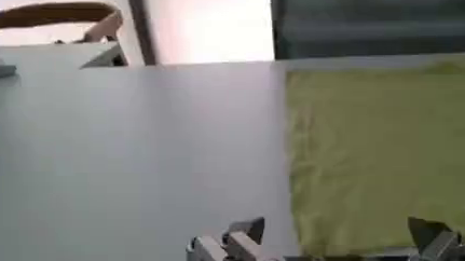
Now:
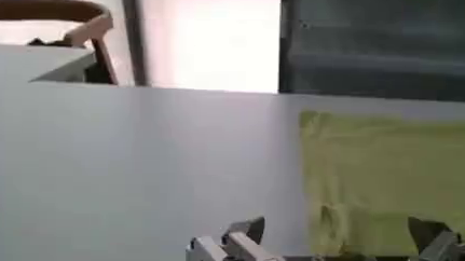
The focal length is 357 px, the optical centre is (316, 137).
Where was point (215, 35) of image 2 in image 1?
[215, 21]
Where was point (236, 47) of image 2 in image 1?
[236, 32]
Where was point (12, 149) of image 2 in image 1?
[84, 110]
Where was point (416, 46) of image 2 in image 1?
[398, 14]
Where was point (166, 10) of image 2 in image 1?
[169, 3]
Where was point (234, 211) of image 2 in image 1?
[241, 131]
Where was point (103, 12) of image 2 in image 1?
[113, 10]
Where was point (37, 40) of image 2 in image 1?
[59, 41]
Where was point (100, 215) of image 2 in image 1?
[155, 138]
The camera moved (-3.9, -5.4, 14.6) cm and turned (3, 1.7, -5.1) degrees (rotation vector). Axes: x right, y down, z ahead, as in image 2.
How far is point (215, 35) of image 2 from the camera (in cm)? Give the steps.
Same point in image 1: (215, 21)
Lens distortion: small
With the camera's turn undone = (215, 21) rotated by (-3, -1.7, 5.1) degrees = (215, 32)
Disparity in y = 32 - 35 = -3 px, too small to triangulate
Depth ≈ 156.6 cm
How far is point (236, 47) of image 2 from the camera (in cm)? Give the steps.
Same point in image 1: (236, 32)
Lens distortion: small
With the camera's turn undone = (236, 32) rotated by (-3, -1.7, 5.1) degrees = (235, 44)
Disparity in y = 44 - 47 = -3 px, too small to triangulate
Depth ≈ 158.9 cm
